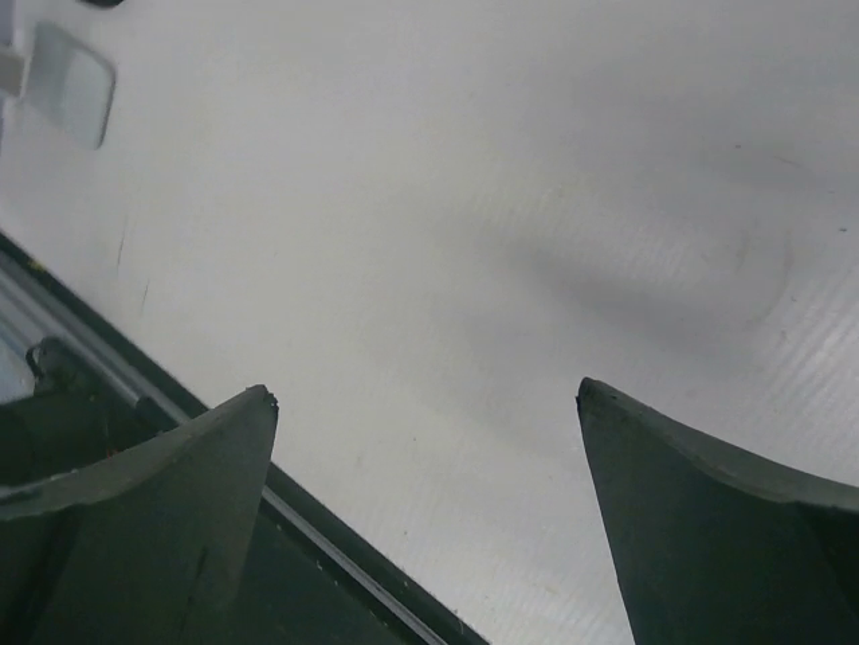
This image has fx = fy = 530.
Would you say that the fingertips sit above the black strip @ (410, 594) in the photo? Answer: Yes.
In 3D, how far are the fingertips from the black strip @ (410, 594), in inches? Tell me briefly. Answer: Around 8.0 inches, I'd say.
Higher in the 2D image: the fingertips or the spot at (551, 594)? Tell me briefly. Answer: In the 2D image, the fingertips appear higher than the spot at (551, 594).
